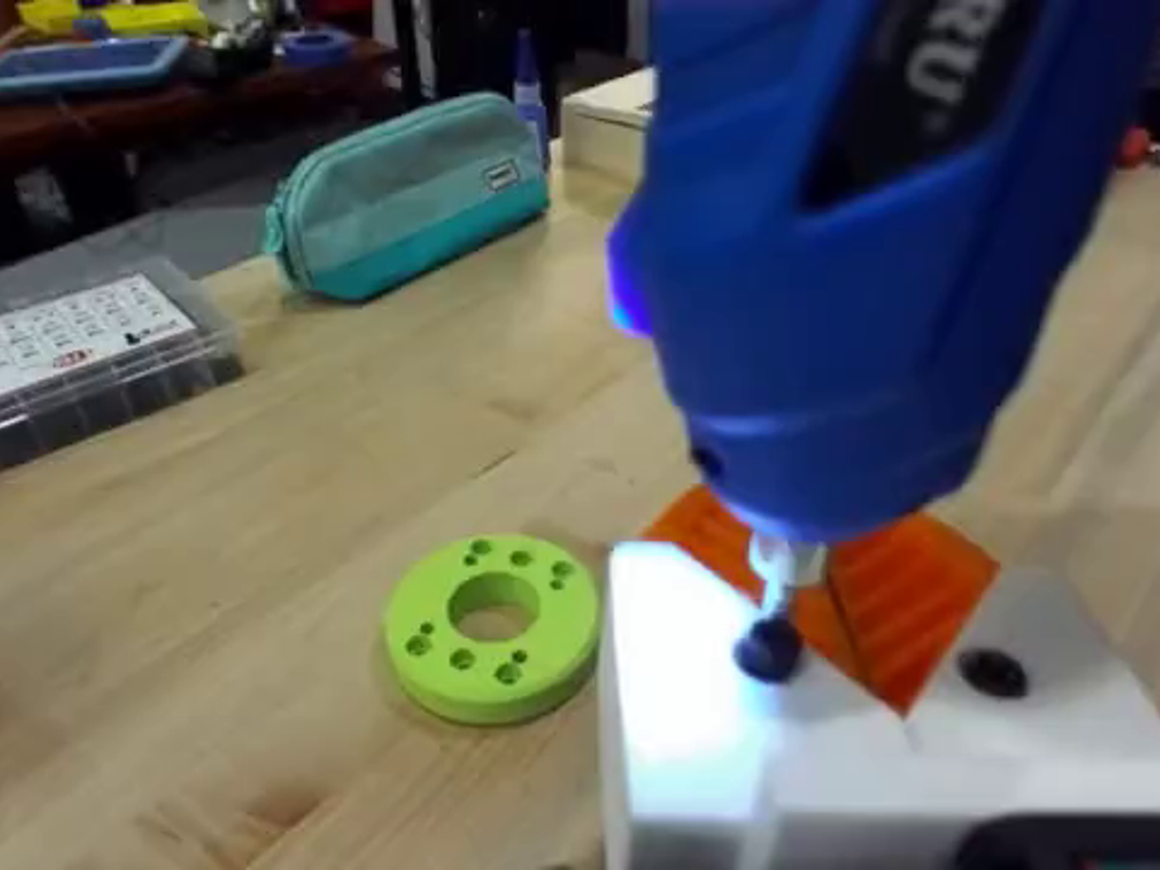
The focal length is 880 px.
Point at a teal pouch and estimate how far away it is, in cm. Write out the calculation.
Pixel: (421, 184)
Edges: (367, 128), (434, 265)
Span in pixels = √((434 − 367)² + (265 − 128)²) = 153 px
Real span ≈ 10.2 cm
Depth = focal length × real span / span in pixels = 880 × 10.2 / 153 = 58.7 cm
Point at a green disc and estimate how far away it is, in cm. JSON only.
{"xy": [482, 680], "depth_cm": 33.3}
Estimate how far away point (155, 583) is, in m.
0.40
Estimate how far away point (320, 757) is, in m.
0.33
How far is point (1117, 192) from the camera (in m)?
0.74
